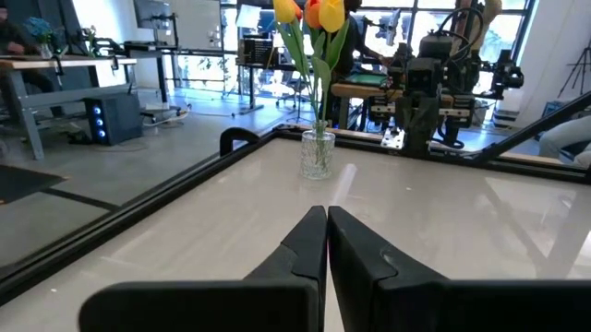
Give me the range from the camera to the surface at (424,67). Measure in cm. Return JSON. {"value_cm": 52.0}
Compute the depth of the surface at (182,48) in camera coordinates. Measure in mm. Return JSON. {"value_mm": 4597}
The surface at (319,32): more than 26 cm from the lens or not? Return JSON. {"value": true}
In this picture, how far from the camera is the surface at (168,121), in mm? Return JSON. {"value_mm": 3960}
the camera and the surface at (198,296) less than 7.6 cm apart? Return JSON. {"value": true}
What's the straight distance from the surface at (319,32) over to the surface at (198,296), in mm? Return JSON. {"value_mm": 464}
